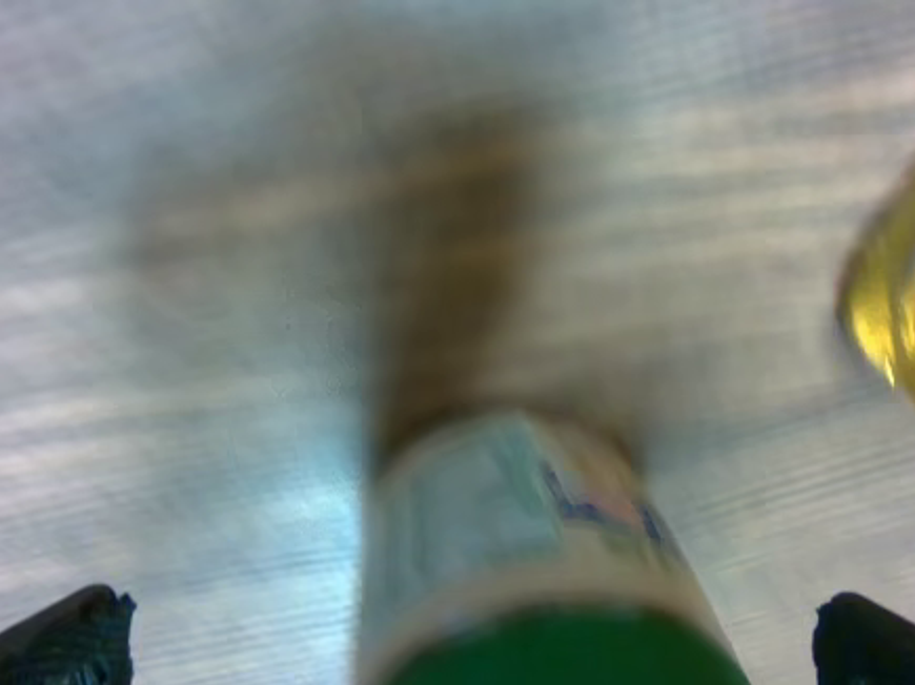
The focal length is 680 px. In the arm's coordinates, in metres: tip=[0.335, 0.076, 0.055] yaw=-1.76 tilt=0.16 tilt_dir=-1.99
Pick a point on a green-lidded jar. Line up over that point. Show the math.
Green-lidded jar: at (545, 650)
Where the gripper would land: (489, 625)
Offset right in the picture ≈ 0.006 m
Offset up in the picture ≈ 0.001 m
Picture right, in the arm's axes = (cos(yaw), sin(yaw)) = (cos(-1.76), sin(-1.76)) = (-0.188, -0.982)
Picture up, in the arm's axes = (-sin(yaw), cos(yaw)) = (0.982, -0.188)
Move = offset right × picture right + offset up × picture up = 0.006 × (-0.188, -0.982) + 0.001 × (0.982, -0.188) = (0.000, -0.006) m
Goal = tip + move = (0.335, 0.076) + (0.000, -0.006) = (0.335, 0.070) m
Distance to move = √(0.000² + (-0.006)²) = 0.006 m
Lined up before moving (within 0.02 m)? 0.006 < 0.02, so yes
